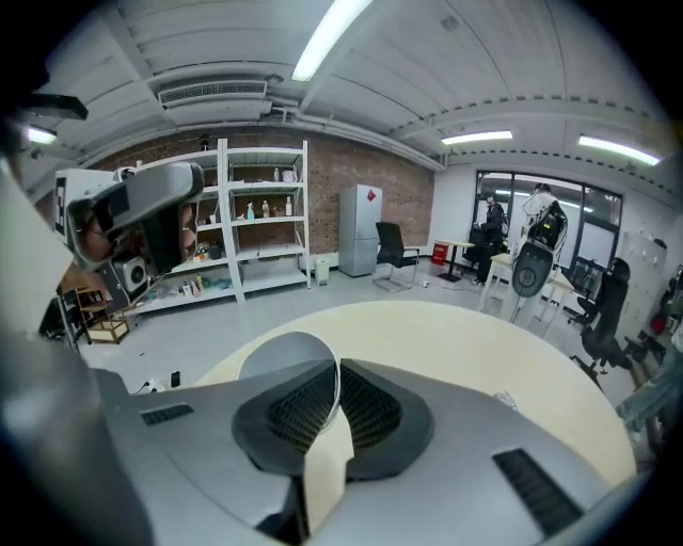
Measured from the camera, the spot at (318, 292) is 2.4 m away.
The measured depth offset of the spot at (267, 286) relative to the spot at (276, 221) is 0.3 m.
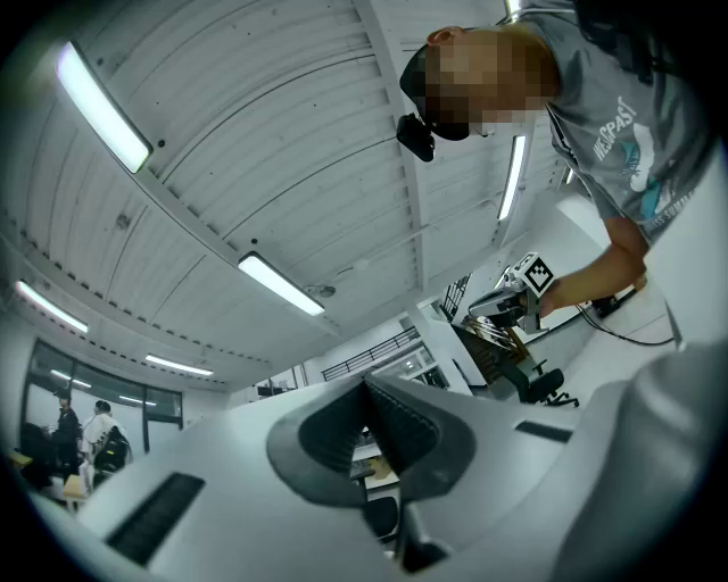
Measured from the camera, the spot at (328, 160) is 1.3 m away.
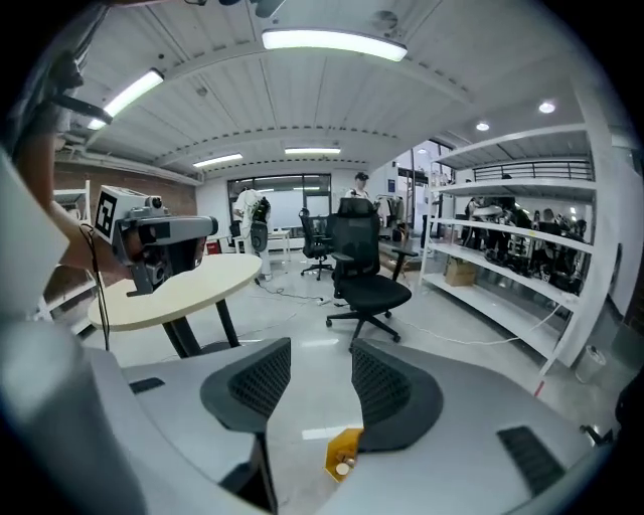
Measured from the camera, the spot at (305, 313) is 1.8 m away.
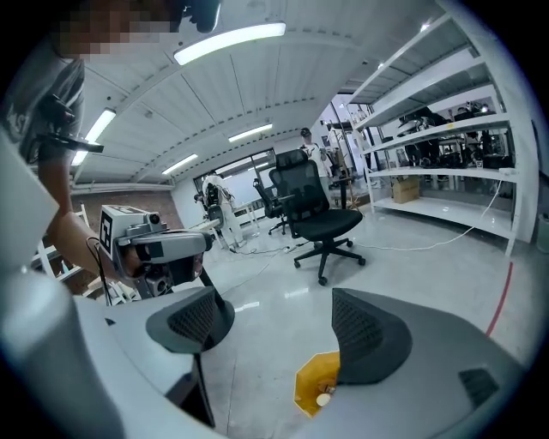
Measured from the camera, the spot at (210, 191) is 2.3 m away.
